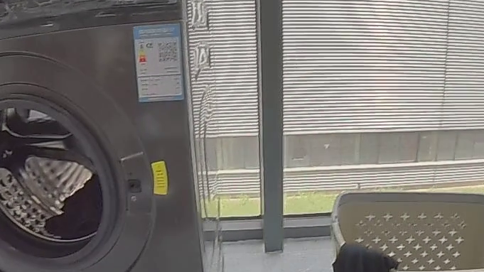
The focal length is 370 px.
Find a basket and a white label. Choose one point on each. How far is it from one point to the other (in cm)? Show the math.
Basket: pixel (463, 251), depth ≈ 79.6 cm
White label: pixel (155, 42), depth ≈ 49.9 cm
Gap in the image plane ≈ 73.6 cm
Depth gap = 79.6 − 49.9 = 29.7 cm
Distance = √(gap in the image plane² + depth gap²) = √(73.6² + 29.7²) = 79.4 cm
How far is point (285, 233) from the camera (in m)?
1.260
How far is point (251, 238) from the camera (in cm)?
126.7
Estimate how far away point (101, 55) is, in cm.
50.0
